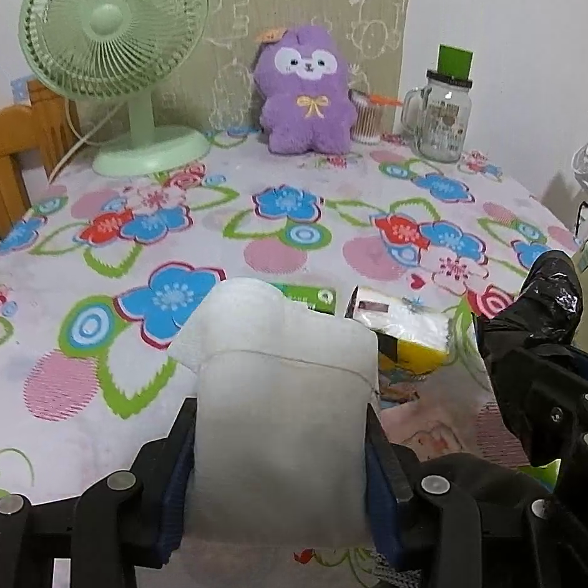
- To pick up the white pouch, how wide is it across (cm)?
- 4.8 centimetres
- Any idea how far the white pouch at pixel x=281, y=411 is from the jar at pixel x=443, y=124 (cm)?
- 55.3 centimetres
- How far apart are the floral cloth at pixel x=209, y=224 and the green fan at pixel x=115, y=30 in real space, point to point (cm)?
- 23.9 centimetres
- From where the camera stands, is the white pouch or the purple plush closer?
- the white pouch
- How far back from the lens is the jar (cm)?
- 48.8 centimetres
